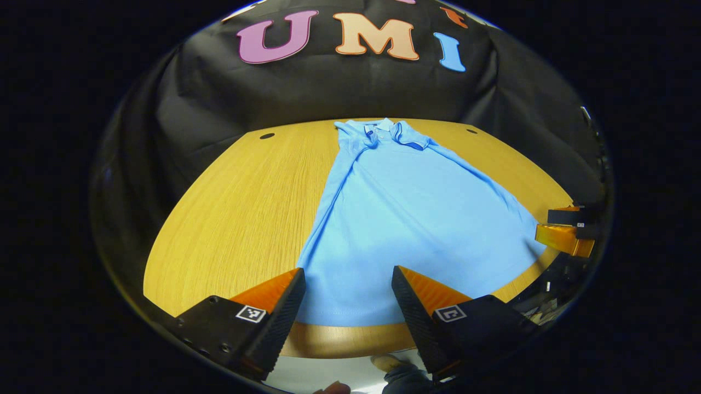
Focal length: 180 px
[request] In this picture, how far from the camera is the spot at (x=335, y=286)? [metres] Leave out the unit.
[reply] 0.152
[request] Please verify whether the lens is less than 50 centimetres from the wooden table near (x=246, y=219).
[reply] yes
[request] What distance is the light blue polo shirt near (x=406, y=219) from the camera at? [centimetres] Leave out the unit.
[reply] 21.2
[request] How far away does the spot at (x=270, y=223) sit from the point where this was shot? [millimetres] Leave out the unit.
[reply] 217
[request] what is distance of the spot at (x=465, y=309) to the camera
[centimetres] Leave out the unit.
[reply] 6.1
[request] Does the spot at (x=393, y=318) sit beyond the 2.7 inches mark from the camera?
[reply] yes
